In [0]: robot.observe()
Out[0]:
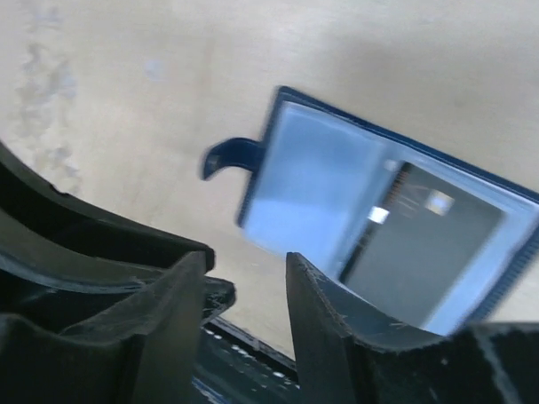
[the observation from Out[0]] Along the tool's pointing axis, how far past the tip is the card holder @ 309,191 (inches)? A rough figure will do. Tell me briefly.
Looks like 3 inches.
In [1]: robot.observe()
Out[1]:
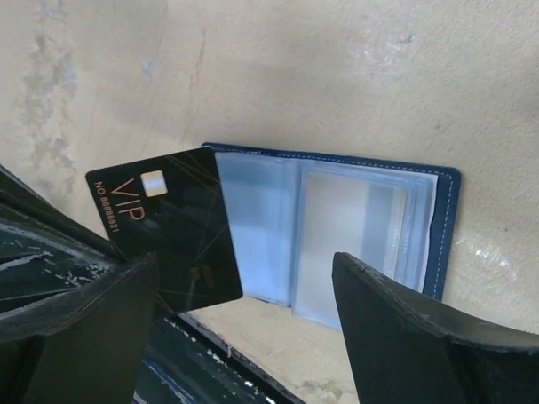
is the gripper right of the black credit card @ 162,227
yep
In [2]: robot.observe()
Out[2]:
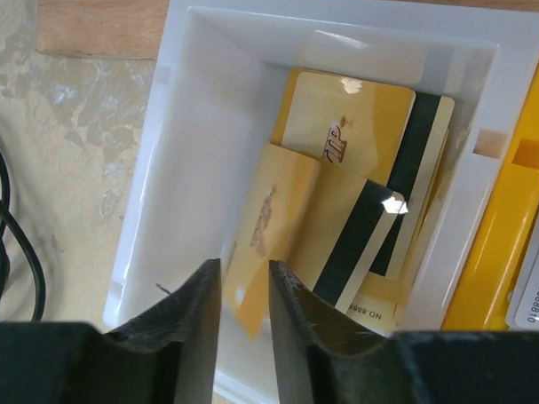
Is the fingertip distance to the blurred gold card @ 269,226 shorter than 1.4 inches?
nope
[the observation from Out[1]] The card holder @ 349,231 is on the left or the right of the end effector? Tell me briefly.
My answer: right.
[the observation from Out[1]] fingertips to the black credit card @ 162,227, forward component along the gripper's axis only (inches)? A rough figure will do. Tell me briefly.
Around 1 inch to go.
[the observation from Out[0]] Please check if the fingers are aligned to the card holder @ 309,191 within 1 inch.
nope
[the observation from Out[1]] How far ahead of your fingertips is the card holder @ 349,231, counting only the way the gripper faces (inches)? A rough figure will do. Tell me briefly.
The card holder @ 349,231 is 2 inches ahead.
